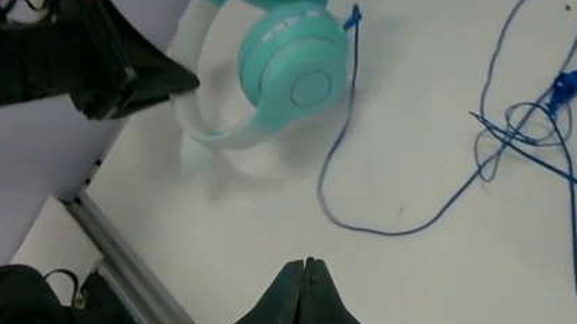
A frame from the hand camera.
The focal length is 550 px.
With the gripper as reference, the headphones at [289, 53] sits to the left.
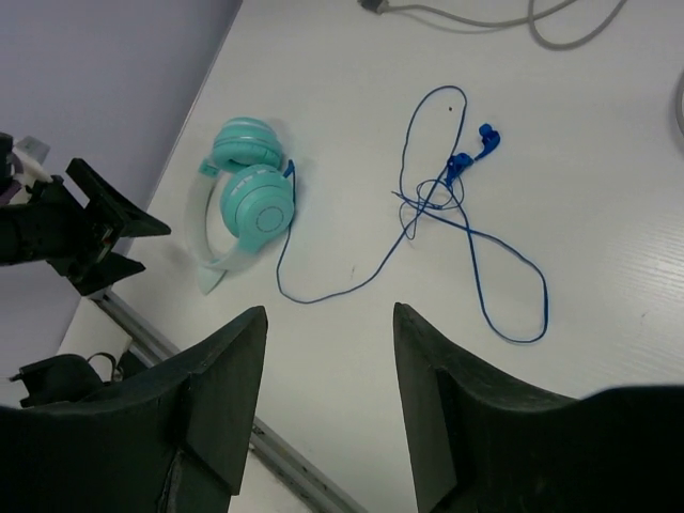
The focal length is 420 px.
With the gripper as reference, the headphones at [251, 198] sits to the left.
